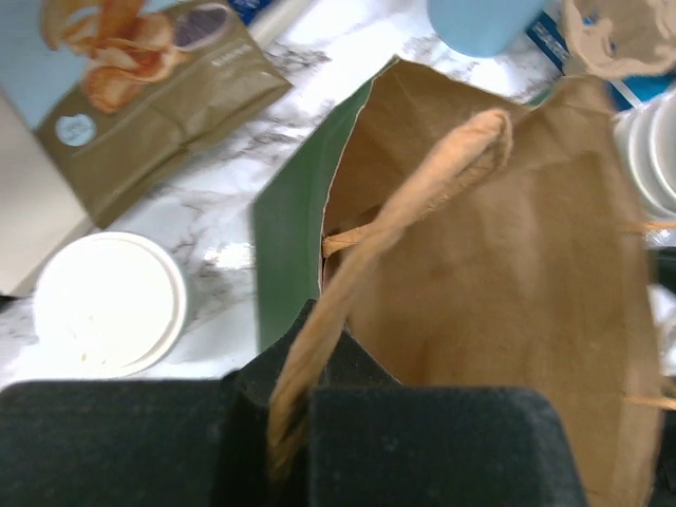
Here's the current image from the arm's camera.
1. Could you tell me how far apart the point at <218, 423> and the takeout coffee located at <109, 304> really are?
A) 12cm
B) 25cm
B) 25cm
2. Is it the takeout coffee located at <109, 304> or the point at <230, 336> that's closer to the camera?
A) the takeout coffee located at <109, 304>
B) the point at <230, 336>
A) the takeout coffee located at <109, 304>
3. Could you check which is nearer to the camera, the point at <27, 16> or the point at <218, 423>?
A) the point at <218, 423>
B) the point at <27, 16>
A) the point at <218, 423>
4. In this picture, how far from the camera is the point at <249, 434> (centimetres)? Roughly is fine.
5cm.
5. How far is the point at <51, 308> from me, looking through this camera?
A) 24cm
B) 17cm
A) 24cm
6. If you stretched a string from the point at <236, 22> straight to the point at <249, 434>, how long would it be?
A) 25cm
B) 70cm
C) 36cm
D) 50cm
C) 36cm
7. Please tell me the depth of the point at <359, 383> as seen from the camera.
A) 17cm
B) 8cm
B) 8cm
